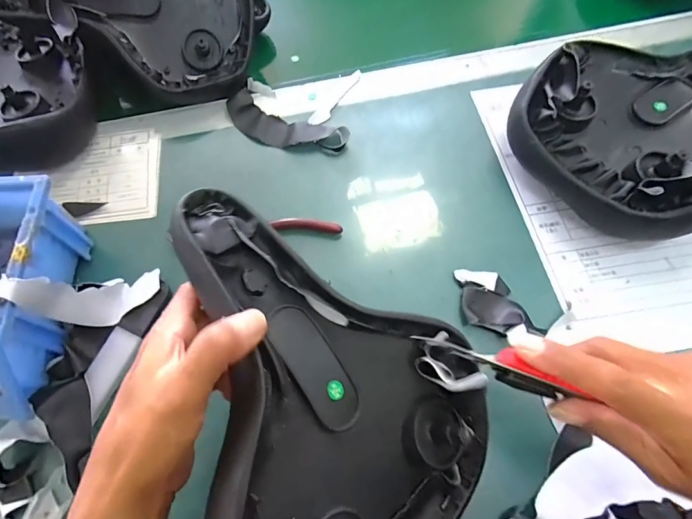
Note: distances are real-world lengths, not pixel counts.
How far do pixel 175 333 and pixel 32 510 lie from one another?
0.633 feet

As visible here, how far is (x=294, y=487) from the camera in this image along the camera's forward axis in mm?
199

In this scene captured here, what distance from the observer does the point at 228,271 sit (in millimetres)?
221

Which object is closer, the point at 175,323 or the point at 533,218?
the point at 175,323

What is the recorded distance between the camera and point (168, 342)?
204 millimetres

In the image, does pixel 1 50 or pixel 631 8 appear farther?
pixel 631 8

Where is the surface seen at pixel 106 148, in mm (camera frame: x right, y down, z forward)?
(-256, -118, 402)

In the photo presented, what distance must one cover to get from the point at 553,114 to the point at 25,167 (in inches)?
19.94

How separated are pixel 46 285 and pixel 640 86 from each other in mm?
537

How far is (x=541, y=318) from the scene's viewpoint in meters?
0.346

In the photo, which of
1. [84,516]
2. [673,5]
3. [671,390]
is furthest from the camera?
[673,5]

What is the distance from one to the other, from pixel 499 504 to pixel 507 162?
11.92 inches

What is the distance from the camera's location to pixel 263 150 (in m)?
0.405

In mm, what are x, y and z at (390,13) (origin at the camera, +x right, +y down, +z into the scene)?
(104, -605, 999)

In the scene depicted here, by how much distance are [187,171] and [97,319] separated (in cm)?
16.7

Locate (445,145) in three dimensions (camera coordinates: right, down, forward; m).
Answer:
(0.099, -0.116, 0.420)

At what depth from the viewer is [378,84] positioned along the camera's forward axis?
455mm

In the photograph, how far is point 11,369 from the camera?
9.94 inches

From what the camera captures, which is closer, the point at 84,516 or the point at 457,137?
the point at 84,516

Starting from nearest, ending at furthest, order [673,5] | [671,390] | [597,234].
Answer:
[671,390], [597,234], [673,5]

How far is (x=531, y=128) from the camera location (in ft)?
1.225

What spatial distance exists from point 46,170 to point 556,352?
467 millimetres

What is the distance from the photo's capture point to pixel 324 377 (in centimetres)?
22.6
